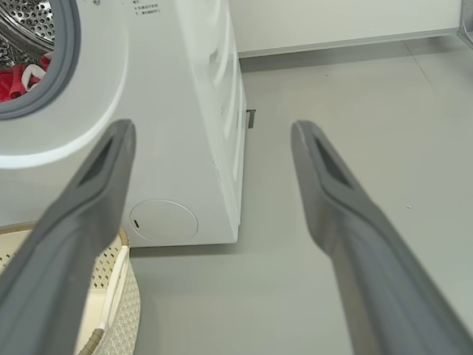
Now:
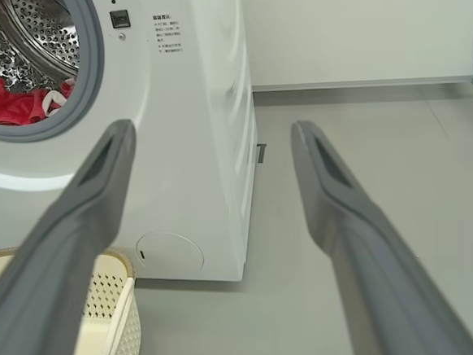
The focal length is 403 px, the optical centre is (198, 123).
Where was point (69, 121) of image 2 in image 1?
[50, 94]
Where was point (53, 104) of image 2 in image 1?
[32, 79]
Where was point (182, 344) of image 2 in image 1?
[181, 308]
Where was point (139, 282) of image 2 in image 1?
[134, 250]
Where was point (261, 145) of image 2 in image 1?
[250, 110]
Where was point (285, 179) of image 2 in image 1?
[275, 143]
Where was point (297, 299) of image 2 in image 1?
[291, 257]
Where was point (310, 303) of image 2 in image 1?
[305, 260]
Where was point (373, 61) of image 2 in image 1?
[358, 19]
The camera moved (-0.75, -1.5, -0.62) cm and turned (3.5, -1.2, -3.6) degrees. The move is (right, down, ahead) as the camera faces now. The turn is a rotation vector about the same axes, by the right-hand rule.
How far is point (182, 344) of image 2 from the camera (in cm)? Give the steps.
Same point in image 1: (181, 308)
Lens distortion: small
With the camera's turn undone = (181, 308) rotated by (-3.5, 1.2, 3.6) degrees = (176, 337)
Disparity in y = 337 - 344 = -7 px, too small to triangulate
Depth ≈ 58.2 cm
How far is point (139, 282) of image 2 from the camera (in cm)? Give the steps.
Same point in image 1: (134, 250)
Lens distortion: small
With the camera's turn undone = (134, 250) rotated by (-3.5, 1.2, 3.6) degrees = (133, 273)
Disparity in y = 273 - 282 = -9 px, too small to triangulate
Depth ≈ 69.8 cm
